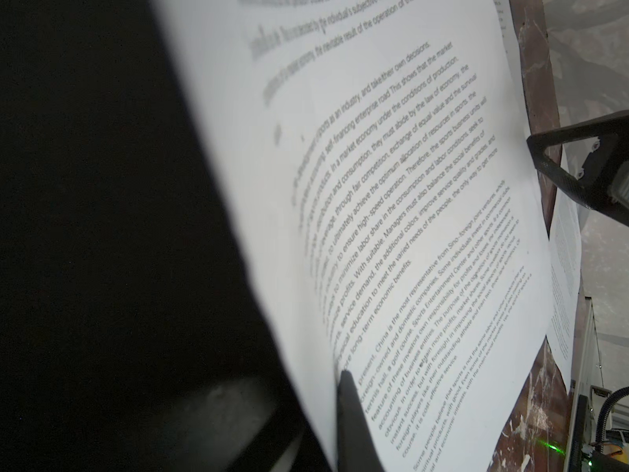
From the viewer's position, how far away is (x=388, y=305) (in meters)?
0.119

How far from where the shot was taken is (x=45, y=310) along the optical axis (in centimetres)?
5.9

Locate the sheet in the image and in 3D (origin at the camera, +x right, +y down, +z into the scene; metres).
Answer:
(411, 205), at (0.048, -0.014, 0.126)

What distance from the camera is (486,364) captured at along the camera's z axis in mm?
172

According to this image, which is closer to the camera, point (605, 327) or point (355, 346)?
point (355, 346)

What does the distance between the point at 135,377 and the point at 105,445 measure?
0.013m

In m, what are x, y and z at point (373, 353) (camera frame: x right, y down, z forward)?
(0.027, 0.048, 0.114)

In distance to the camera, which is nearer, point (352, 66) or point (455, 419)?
point (352, 66)

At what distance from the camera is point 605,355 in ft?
1.767

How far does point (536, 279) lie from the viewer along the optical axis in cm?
24.7

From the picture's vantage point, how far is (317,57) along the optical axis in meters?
0.089

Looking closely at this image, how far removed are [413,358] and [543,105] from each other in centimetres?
39.1

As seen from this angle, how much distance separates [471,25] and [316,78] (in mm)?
162

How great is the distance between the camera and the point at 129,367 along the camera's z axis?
0.067 m

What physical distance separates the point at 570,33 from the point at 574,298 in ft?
1.294

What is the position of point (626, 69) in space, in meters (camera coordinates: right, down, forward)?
(0.462, -0.231, 0.348)

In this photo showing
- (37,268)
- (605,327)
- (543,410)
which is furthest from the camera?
(605,327)

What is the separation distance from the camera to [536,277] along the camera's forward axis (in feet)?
0.810
